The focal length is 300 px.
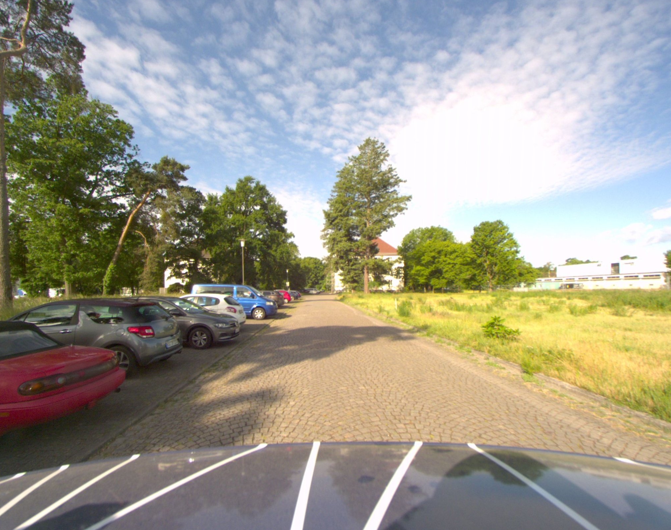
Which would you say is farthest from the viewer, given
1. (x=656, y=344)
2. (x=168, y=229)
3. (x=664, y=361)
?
(x=168, y=229)

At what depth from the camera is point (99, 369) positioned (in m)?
3.50

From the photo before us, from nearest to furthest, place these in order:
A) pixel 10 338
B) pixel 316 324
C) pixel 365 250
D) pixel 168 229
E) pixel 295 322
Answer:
pixel 10 338 → pixel 316 324 → pixel 295 322 → pixel 168 229 → pixel 365 250

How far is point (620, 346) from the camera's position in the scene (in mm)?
8192

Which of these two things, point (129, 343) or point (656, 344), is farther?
point (656, 344)

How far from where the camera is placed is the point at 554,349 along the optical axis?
303 inches

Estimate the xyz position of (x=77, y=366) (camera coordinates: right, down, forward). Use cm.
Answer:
(-317, 124, 341)

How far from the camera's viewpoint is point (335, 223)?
58.0m

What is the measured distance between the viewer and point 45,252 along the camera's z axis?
1340 inches

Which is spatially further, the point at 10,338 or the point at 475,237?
the point at 475,237

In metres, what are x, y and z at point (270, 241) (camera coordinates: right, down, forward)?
(-14.55, -4.99, 66.56)

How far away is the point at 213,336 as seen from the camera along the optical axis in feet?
25.7

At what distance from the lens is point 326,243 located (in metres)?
57.6

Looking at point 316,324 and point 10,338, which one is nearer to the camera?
point 10,338

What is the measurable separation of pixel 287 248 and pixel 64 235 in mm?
38356

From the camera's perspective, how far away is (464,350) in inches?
308

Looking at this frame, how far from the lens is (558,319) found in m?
13.6

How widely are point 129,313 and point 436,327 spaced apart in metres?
9.69

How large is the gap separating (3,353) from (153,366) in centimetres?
222

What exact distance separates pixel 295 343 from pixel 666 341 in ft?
34.5

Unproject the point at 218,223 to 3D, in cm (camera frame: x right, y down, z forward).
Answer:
(-2439, -850, 6218)

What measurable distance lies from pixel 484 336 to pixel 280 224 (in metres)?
67.1

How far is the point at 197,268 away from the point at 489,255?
1902 inches
